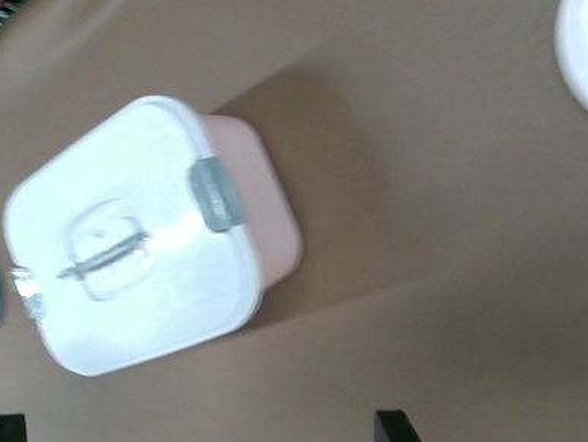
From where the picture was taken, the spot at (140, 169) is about 56 centimeters away.
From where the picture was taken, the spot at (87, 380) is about 90 centimeters away.
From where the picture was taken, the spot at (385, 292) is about 63 centimeters away.
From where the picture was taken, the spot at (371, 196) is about 61 centimeters away.
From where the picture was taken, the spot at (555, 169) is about 53 centimeters away.
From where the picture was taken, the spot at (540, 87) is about 52 centimeters away.
